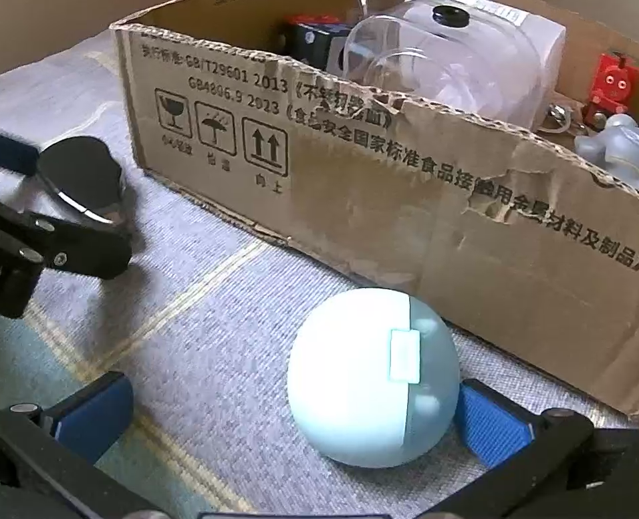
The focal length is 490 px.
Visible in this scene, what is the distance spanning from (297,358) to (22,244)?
0.271 feet

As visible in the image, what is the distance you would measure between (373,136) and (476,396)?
8.0cm

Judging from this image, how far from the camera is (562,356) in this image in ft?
0.494

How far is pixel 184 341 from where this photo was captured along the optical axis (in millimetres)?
167

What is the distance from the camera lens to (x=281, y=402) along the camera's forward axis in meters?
0.154

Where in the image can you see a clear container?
(438, 63)

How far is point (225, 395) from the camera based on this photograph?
0.505 feet

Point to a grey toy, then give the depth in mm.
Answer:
(629,153), 176 mm

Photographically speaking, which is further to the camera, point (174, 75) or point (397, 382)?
point (174, 75)

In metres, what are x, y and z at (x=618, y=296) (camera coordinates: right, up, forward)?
(0.086, -0.010, 0.126)

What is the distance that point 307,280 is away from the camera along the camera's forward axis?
0.192 metres

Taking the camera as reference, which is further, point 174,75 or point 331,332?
point 174,75

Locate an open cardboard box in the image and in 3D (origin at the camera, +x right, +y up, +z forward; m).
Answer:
(445, 200), at (0.037, 0.017, 0.145)

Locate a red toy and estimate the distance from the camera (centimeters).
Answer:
(612, 83), 25.4 centimeters

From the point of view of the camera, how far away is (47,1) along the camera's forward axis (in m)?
0.497

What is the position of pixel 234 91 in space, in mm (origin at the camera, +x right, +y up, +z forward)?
(-29, 59, 167)

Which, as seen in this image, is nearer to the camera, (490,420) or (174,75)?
(490,420)

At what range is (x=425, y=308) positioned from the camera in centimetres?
12.6

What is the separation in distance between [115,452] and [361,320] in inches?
3.35

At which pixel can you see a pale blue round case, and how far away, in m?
(368,374), 0.114 m

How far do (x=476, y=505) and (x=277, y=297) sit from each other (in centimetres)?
13.1

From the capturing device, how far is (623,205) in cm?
11.2
